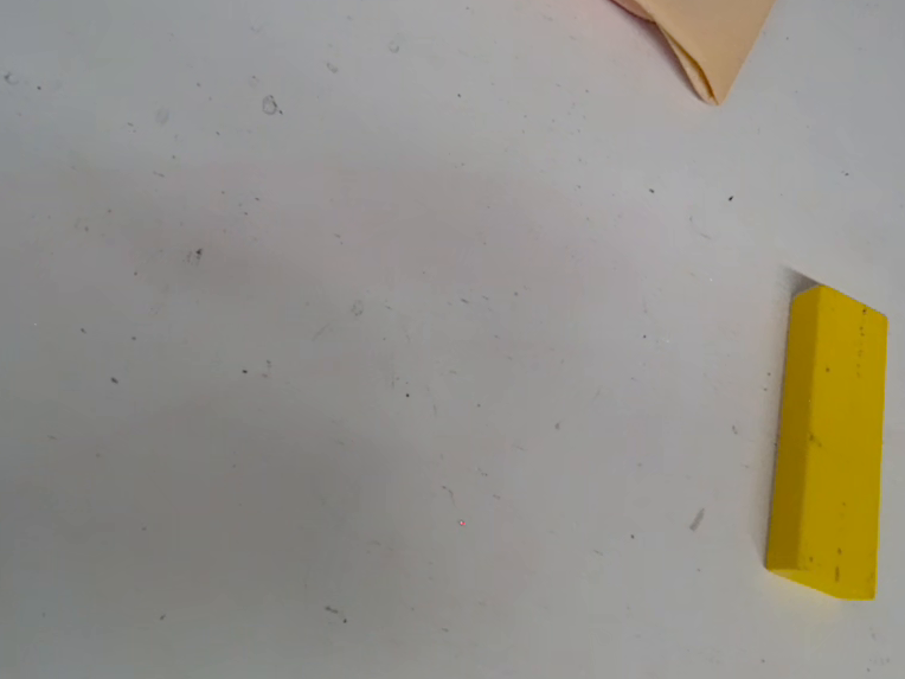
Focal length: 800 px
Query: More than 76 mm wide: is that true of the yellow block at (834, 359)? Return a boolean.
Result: false
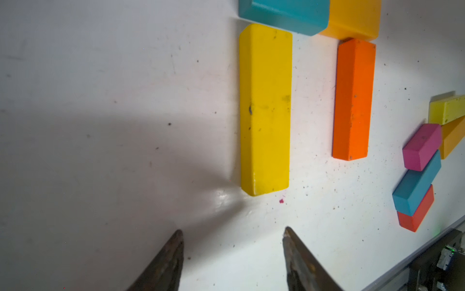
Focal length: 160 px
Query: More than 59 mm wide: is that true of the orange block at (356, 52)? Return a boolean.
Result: false
